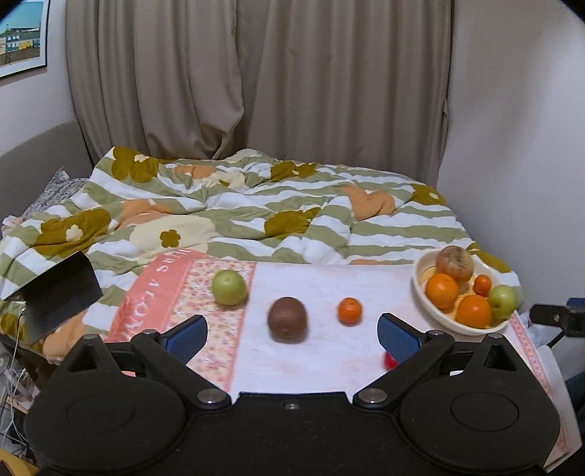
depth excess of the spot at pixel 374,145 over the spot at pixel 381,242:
22.0 in
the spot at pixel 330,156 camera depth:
58.3 in
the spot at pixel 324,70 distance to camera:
46.1 in
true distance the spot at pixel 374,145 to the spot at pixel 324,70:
20.4 in
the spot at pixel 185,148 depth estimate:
51.8 in
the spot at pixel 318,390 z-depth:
11.6 in
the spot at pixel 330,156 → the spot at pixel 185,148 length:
32.1 in
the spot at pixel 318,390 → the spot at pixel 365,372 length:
2.6 in
